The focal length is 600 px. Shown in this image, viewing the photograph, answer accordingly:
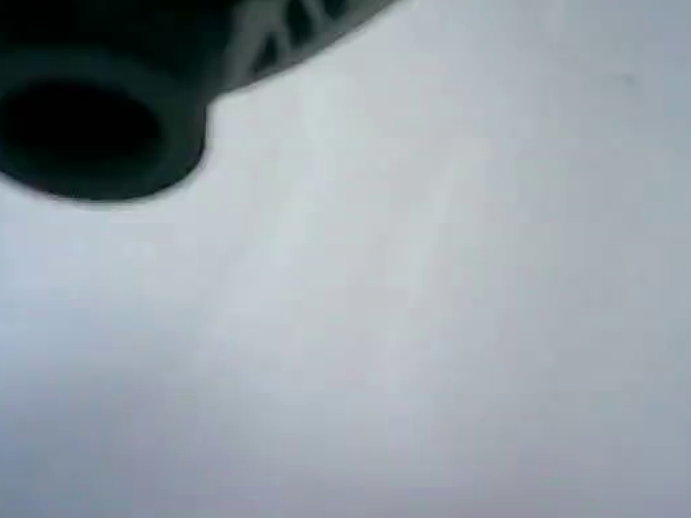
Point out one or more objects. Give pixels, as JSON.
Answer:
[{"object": "black sleeve", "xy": [81, 121]}]

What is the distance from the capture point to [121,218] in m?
0.18

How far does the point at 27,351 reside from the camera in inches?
8.02

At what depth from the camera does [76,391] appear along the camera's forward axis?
208 millimetres

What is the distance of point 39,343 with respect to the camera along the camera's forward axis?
20.2 centimetres

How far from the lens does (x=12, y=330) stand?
7.92 inches
